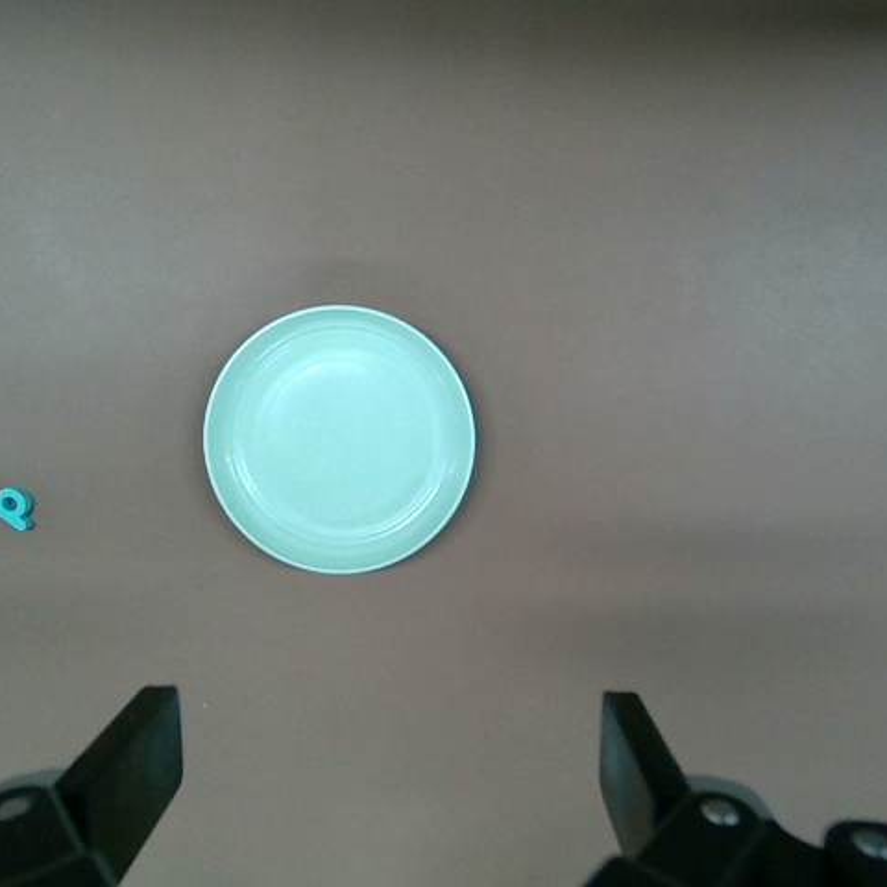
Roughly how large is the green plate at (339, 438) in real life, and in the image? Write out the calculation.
True size ≈ 20.1 cm
Edges: (204, 439), (475, 439)
Size in pixels = 475 - 204 = 271 px
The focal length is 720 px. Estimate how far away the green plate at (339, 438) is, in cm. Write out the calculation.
Depth = focal length × true size / size in pixels = 720 × 20.1 / 271 = 53.4 cm
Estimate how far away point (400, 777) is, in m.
0.581
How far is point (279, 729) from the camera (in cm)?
57.5
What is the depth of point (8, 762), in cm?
57.1
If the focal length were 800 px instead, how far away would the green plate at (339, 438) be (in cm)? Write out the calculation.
Depth = focal length × true size / size in pixels = 800 × 20.1 / 271 = 59.3 cm
